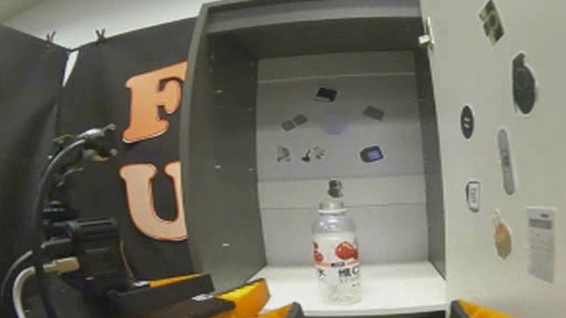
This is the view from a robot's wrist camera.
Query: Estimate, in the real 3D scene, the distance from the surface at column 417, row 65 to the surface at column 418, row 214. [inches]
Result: 12.0 inches
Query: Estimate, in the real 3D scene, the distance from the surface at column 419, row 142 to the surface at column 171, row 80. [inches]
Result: 26.1 inches
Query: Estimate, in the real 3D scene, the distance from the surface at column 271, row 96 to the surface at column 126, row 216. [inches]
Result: 21.4 inches
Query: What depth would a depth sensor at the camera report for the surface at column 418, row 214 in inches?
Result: 22.1 inches
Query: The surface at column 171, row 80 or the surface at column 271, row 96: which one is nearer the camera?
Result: the surface at column 271, row 96
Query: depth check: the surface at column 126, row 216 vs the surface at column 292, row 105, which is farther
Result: the surface at column 126, row 216
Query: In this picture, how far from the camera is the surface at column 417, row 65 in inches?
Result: 22.4 inches
